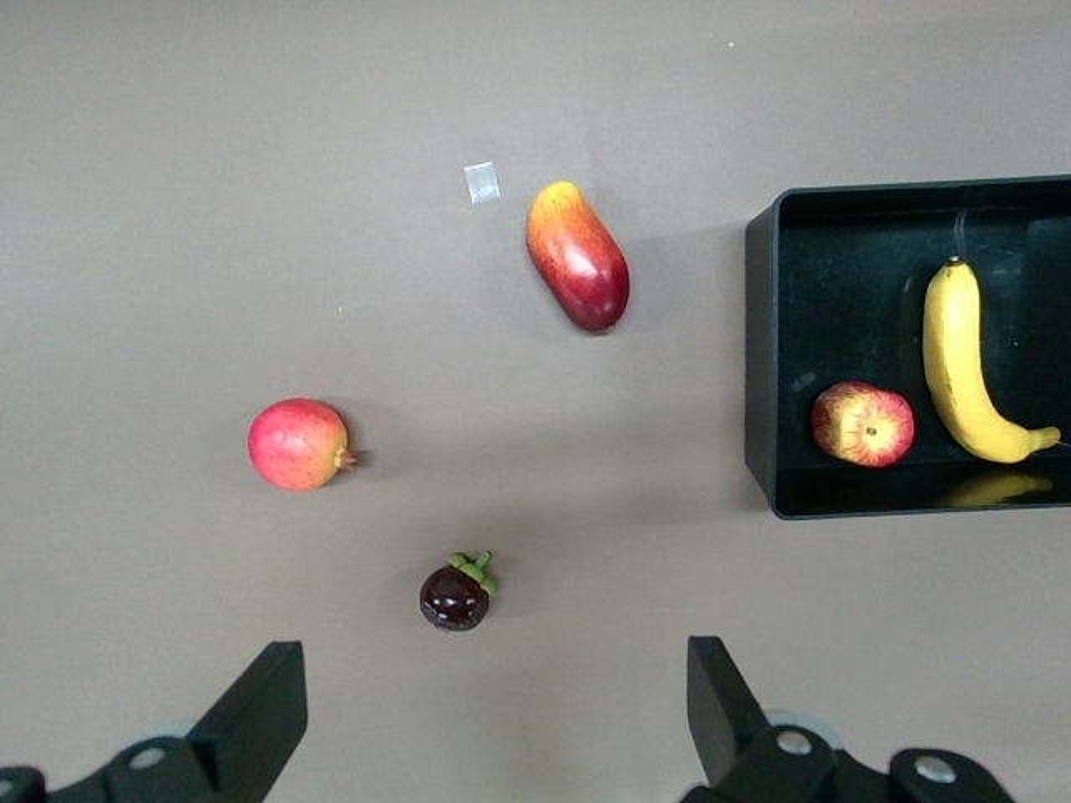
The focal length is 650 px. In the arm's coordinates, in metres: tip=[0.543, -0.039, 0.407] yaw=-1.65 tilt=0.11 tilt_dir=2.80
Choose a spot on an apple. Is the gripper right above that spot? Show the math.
Apple: at (860, 422)
Going straight down, the gripper lands at: (541, 390)
Offset right in the image ≈ 0.256 m
Offset up in the image ≈ -0.022 m
Image right, in the arm's axes = (cos(yaw), sin(yaw)) = (cos(-1.65), sin(-1.65)) = (-0.079, -0.997)
Image up, in the arm's axes = (-sin(yaw), cos(yaw)) = (0.997, -0.079)
Move = offset right · image right + offset up · image up = 0.256 · (-0.079, -0.997) + (-0.022) · (0.997, -0.079) = (-0.042, -0.253) m
Target = tip + move = (0.543, -0.039) + (-0.042, -0.253) = (0.501, -0.292) m
Distance to move = √((-0.042)² + (-0.253)²) = 0.256 m
Lined up (within 0.02 m)? 0.256 ≥ 0.02, so no
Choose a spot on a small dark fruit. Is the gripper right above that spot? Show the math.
Small dark fruit: at (456, 593)
Going straight down, the gripper lands at: (541, 390)
Offset right in the image ≈ -0.076 m
Offset up in the image ≈ -0.168 m
Image right, in the arm's axes = (cos(yaw), sin(yaw)) = (cos(-1.65), sin(-1.65)) = (-0.079, -0.997)
Image up, in the arm's axes = (-sin(yaw), cos(yaw)) = (0.997, -0.079)
Move = offset right · image right + offset up · image up = -0.076 · (-0.079, -0.997) + (-0.168) · (0.997, -0.079) = (-0.161, 0.089) m
Target = tip + move = (0.543, -0.039) + (-0.161, 0.089) = (0.382, 0.050) m
Distance to move = √((-0.161)² + 0.089²) = 0.184 m
Lined up (within 0.02 m)? 0.184 ≥ 0.02, so no
